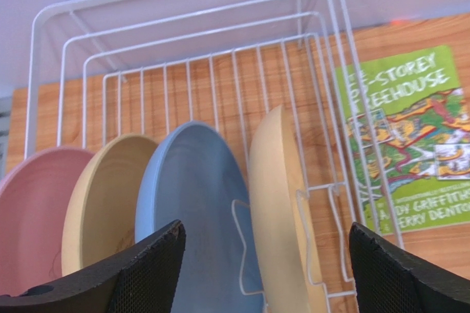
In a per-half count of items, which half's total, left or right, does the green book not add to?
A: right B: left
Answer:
B
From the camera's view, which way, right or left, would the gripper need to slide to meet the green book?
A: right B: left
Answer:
A
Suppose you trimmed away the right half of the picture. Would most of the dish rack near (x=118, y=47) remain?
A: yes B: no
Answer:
A
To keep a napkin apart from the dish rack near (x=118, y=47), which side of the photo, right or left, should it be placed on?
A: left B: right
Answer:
B
